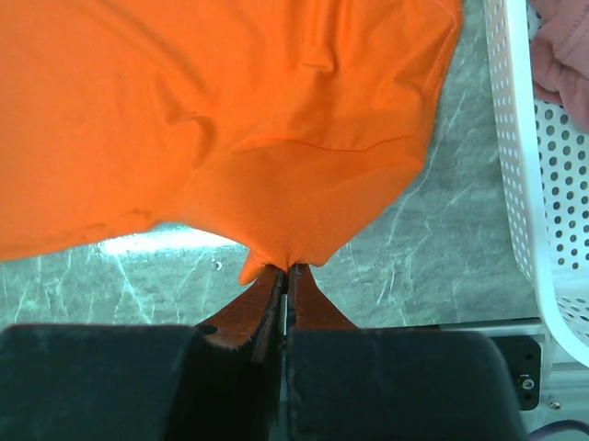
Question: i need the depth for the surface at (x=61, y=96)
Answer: About 29.4 centimeters

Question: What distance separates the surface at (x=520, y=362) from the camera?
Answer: About 31.2 centimeters

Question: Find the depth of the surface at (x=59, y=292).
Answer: About 33.8 centimeters

